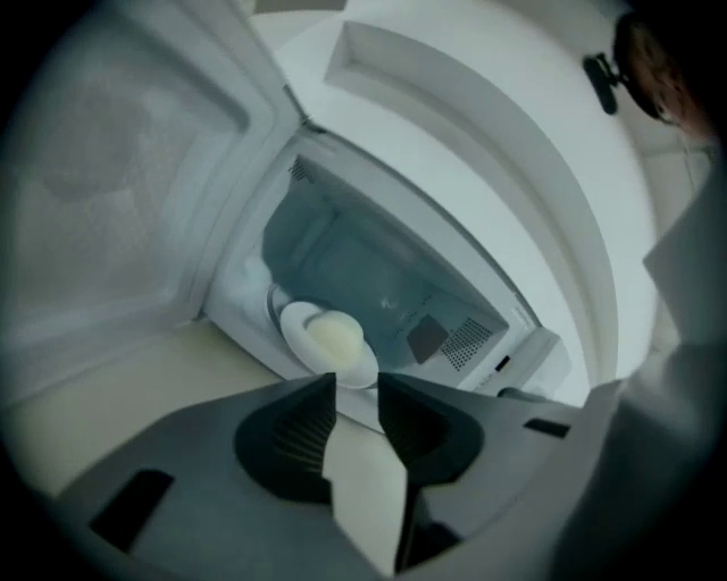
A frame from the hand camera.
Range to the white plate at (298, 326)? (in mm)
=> Looks like 209 mm.
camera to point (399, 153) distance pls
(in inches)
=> Looks like 14.8 in.
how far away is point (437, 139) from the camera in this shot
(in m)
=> I'd estimate 0.363 m.
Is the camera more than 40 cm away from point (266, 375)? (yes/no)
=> No
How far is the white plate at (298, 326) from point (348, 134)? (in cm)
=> My estimate is 49.4 cm.
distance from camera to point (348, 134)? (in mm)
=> It's about 366 mm away.
